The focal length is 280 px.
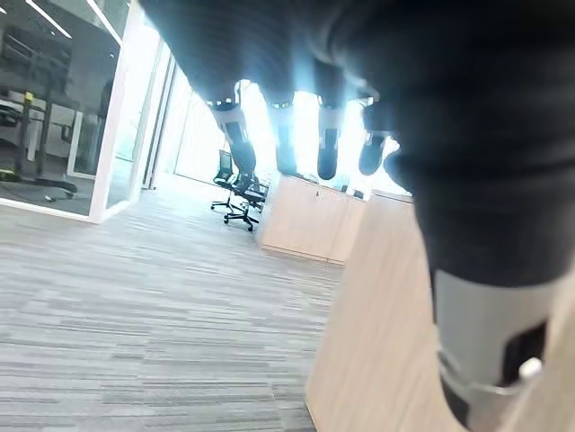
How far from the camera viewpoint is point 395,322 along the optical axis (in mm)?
673

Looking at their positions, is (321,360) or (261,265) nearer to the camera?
(321,360)

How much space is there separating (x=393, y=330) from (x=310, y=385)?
1.388ft

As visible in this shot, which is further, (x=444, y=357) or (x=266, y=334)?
(x=266, y=334)

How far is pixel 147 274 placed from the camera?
1403 mm

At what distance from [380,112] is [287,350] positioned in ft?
3.961

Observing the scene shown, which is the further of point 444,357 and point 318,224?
point 318,224

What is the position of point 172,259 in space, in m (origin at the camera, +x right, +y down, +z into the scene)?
(-0.716, 0.163, 1.670)

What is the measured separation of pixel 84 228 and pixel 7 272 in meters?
0.688

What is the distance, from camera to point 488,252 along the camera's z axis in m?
0.063

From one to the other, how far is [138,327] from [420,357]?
3.023ft

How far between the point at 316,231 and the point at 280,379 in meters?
1.848

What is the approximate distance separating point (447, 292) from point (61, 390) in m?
0.948

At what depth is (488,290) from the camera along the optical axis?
2.63 inches

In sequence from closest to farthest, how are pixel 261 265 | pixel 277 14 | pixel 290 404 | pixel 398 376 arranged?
pixel 277 14
pixel 398 376
pixel 290 404
pixel 261 265

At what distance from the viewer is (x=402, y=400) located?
0.607m

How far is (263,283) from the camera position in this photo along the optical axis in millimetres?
1780

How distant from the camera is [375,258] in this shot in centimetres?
78.8

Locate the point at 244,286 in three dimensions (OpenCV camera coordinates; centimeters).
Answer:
(-28.6, 31.8, 163.9)

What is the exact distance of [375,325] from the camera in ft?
2.395

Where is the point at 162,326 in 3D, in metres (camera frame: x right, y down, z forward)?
(-0.493, 0.352, 1.058)

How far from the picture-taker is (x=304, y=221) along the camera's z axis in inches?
105.26

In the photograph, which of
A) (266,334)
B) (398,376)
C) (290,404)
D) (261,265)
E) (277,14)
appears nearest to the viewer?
(277,14)
